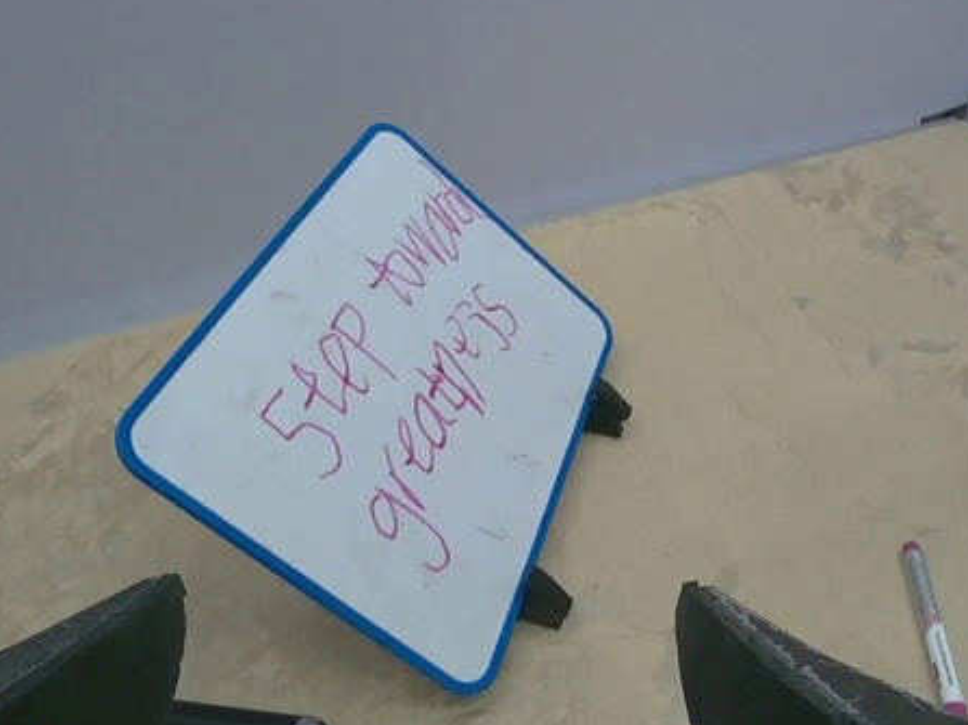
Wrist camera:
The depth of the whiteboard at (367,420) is 17 inches.
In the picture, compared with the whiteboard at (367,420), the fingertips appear lower.
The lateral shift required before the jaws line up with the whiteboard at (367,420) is 2 inches left.
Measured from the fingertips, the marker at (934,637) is 16 inches away.
